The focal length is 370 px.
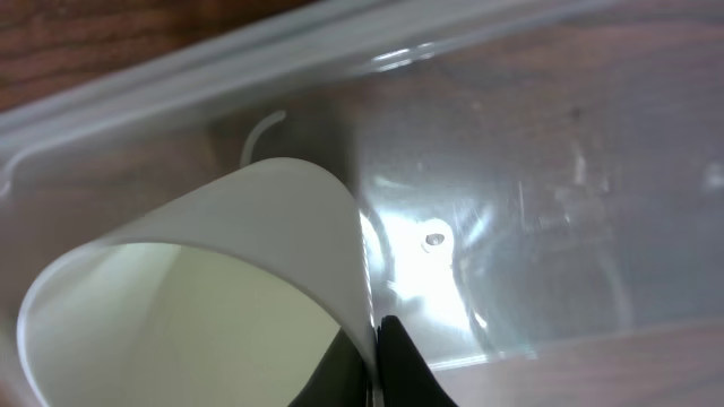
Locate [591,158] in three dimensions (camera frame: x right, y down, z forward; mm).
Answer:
(95, -19, 154)

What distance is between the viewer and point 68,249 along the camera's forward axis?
18.4cm

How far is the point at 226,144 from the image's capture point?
158mm

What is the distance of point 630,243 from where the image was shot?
16.9 cm

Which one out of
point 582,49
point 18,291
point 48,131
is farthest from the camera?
point 18,291

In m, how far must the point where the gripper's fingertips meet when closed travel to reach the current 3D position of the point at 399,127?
0.088

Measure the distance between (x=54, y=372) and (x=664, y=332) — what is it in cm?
25.2

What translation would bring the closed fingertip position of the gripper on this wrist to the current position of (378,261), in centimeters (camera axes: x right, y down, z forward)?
(0.8, -0.6, 8.3)

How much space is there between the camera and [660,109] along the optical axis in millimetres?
145

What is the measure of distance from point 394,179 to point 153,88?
10.7cm

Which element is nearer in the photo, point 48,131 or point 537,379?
point 48,131

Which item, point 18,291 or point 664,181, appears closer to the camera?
point 664,181

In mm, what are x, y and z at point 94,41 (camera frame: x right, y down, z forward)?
(-107, -65, 143)

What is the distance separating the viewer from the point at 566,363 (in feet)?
0.655

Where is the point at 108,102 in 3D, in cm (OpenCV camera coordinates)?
(-10.8, -4.3, 15.3)

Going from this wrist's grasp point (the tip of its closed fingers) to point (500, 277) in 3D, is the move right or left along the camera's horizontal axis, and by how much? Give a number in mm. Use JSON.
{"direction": "right", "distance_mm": 67}

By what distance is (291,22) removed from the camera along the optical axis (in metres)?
0.138

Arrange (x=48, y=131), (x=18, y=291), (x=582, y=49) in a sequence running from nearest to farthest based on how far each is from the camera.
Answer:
1. (x=582, y=49)
2. (x=48, y=131)
3. (x=18, y=291)

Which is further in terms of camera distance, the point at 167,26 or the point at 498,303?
the point at 498,303

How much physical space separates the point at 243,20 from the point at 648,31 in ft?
0.494

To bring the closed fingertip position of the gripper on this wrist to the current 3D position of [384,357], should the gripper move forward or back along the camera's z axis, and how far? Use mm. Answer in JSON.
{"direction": "back", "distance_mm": 26}

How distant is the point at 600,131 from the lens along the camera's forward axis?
149 mm

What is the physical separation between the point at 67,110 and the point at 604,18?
218mm

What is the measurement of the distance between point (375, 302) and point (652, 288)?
13.6 centimetres

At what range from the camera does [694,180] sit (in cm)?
15.6

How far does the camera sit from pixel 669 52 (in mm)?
137

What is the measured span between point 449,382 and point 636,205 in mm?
133
